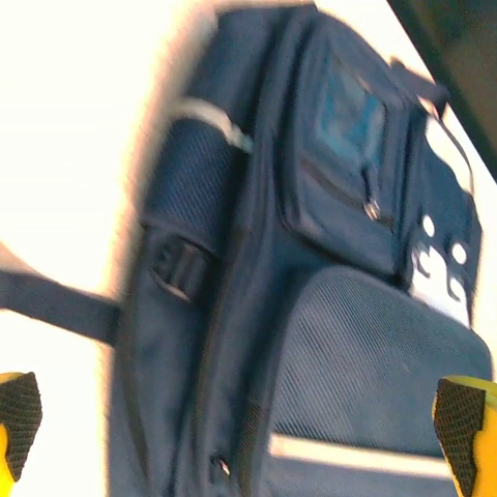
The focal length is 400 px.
From the end effector fingertips to the backpack seen at [311, 312] it is 14 cm.
